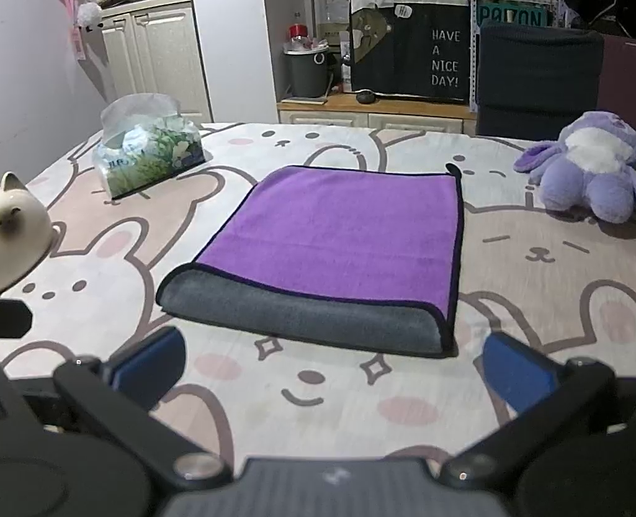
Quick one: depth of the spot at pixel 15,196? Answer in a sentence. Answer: The camera is 53.6 cm from the spot at pixel 15,196.
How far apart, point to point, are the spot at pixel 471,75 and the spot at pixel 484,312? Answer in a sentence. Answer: That's roughly 192.0 cm.
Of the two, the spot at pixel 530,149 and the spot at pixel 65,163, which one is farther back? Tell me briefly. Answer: Looks like the spot at pixel 65,163.
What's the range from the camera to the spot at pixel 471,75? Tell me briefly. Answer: Close to 201.1 cm.
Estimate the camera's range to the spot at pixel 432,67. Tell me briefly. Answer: Depth: 211.0 cm.
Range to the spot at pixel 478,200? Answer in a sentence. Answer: I'd estimate 59.3 cm.
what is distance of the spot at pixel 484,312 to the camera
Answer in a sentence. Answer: It's 43.4 cm away.
